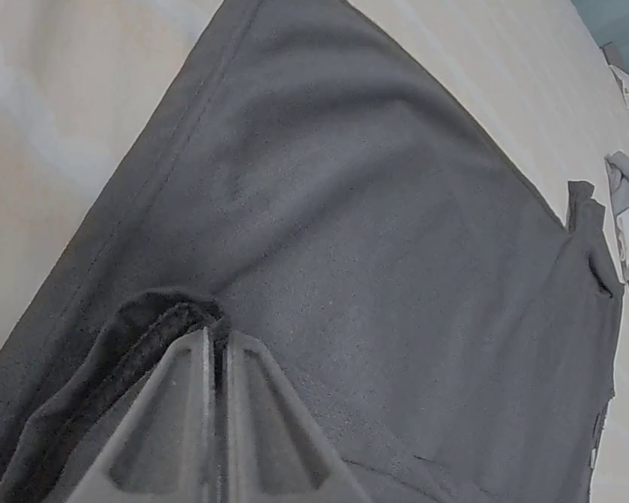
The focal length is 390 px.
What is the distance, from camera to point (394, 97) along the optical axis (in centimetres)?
20.0

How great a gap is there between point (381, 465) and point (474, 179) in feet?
0.566

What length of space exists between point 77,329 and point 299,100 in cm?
12.2

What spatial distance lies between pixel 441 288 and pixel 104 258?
0.545ft

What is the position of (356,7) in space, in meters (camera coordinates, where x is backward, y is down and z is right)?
(-0.205, -0.142, 0.032)

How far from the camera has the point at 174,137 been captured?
123mm

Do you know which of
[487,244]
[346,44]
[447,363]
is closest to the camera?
[346,44]

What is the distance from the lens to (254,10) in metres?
0.149

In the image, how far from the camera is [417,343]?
19.4 centimetres

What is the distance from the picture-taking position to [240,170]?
0.137 meters

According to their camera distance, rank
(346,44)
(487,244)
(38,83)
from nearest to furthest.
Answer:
(38,83) < (346,44) < (487,244)

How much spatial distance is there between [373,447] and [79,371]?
12.3cm

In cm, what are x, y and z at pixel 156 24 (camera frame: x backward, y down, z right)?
(-12.2, -8.5, -5.8)

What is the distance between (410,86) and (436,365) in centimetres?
14.7

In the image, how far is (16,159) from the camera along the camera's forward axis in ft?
0.294

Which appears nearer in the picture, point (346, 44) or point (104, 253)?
point (104, 253)

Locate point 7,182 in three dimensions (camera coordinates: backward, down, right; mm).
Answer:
(-88, -15, -87)

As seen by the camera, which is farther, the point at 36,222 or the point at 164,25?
the point at 164,25

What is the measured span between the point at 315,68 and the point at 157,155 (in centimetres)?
8.8

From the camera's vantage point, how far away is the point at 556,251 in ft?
1.114

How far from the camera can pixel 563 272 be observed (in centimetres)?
34.9

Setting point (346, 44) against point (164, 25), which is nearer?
point (164, 25)

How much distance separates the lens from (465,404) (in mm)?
220
